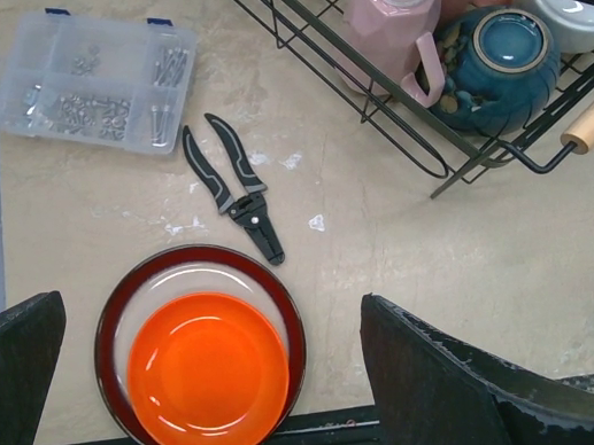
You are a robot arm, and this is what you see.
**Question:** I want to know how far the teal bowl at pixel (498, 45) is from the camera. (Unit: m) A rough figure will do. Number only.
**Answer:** 0.42

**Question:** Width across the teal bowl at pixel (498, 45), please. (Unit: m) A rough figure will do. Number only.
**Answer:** 0.10

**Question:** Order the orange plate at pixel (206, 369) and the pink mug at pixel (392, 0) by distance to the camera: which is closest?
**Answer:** pink mug

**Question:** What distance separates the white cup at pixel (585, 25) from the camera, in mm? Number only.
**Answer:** 440

